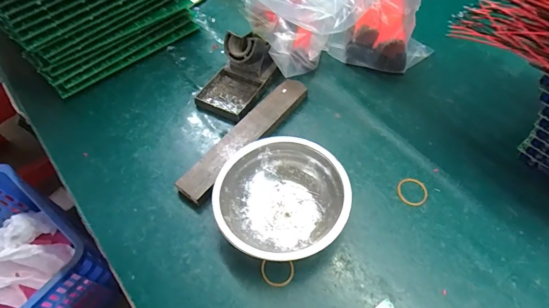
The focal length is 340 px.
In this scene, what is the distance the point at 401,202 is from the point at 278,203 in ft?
0.420

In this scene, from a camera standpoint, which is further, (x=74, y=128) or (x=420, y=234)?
(x=74, y=128)

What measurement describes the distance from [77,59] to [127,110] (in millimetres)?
95

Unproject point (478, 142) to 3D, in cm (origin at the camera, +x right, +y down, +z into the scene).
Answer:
(23.4, -1.3, 38.6)

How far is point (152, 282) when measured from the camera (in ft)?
1.043

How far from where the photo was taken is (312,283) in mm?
312

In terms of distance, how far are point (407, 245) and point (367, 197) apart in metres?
0.060

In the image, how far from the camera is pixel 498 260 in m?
0.312

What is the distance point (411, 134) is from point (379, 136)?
0.039m

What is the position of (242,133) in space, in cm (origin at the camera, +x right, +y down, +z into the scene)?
(-3.8, -2.4, 39.3)

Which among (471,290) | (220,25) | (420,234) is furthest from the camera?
(220,25)

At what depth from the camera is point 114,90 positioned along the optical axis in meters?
0.466

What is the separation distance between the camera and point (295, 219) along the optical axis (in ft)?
1.129

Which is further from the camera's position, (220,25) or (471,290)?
(220,25)

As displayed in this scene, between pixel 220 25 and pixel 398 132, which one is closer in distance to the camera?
pixel 398 132

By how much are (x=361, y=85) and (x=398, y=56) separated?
0.057 m

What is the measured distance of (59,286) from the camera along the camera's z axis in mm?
725

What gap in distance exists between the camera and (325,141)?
1.290ft

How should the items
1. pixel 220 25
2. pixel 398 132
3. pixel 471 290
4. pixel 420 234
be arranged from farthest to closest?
pixel 220 25 > pixel 398 132 > pixel 420 234 > pixel 471 290

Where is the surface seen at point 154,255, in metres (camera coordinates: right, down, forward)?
(-0.118, 0.100, 0.332)

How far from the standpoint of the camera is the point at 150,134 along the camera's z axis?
419mm

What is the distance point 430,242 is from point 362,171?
98 mm

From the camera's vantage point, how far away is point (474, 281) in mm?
303
